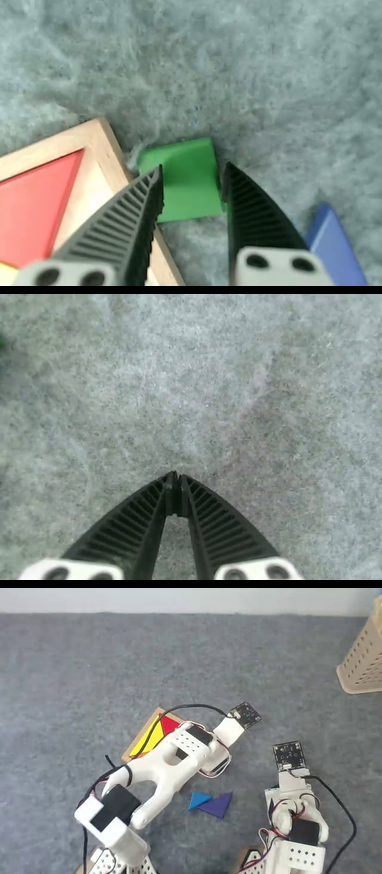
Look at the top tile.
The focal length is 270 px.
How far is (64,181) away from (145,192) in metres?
0.042

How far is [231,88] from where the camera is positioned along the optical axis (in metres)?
0.117

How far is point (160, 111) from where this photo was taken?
121 mm

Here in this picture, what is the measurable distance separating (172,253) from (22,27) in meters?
0.125

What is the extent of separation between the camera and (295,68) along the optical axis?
0.375ft

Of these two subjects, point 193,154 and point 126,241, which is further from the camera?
point 193,154

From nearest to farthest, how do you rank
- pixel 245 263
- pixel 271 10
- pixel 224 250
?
pixel 245 263
pixel 271 10
pixel 224 250

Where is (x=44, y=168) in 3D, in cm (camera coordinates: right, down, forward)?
(-6.4, 1.1, 11.9)

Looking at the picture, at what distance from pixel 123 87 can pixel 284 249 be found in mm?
89

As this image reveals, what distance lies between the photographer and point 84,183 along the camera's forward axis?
126 millimetres

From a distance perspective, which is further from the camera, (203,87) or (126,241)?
(203,87)

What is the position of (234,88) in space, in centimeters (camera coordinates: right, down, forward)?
(1.9, -2.4, 11.7)

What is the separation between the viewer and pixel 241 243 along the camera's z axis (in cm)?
8.1

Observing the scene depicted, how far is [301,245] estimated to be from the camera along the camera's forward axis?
0.263 feet

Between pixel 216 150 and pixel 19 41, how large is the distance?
0.098m

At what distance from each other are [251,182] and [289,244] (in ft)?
0.109

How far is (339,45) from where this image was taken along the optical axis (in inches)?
4.37

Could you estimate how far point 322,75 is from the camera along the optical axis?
0.114 m

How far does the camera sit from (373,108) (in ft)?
0.381

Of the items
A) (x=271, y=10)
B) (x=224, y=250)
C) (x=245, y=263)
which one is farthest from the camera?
(x=224, y=250)

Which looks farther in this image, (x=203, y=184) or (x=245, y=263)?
(x=203, y=184)

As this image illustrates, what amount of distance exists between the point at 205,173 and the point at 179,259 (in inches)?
2.03

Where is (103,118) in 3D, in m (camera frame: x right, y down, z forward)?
(-0.038, -0.011, 0.119)
